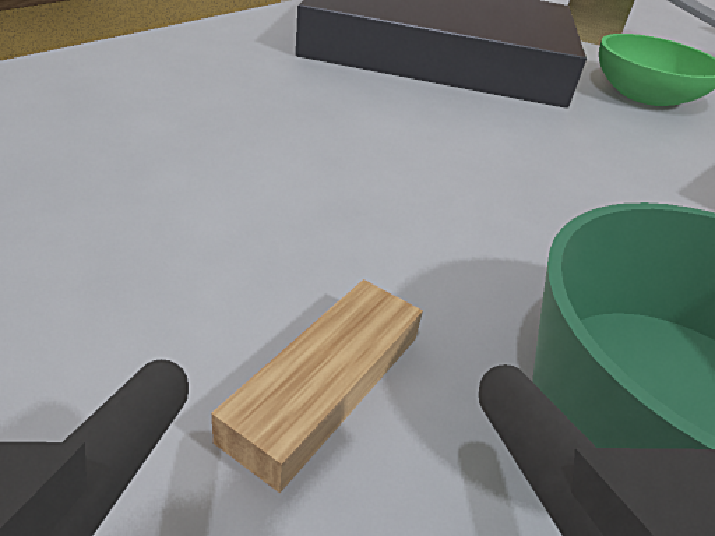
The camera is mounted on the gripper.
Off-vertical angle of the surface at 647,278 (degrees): 12 deg
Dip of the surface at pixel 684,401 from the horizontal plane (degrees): 0 deg
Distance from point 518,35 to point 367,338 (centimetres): 32.3 cm
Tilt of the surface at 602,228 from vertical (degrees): 12 deg
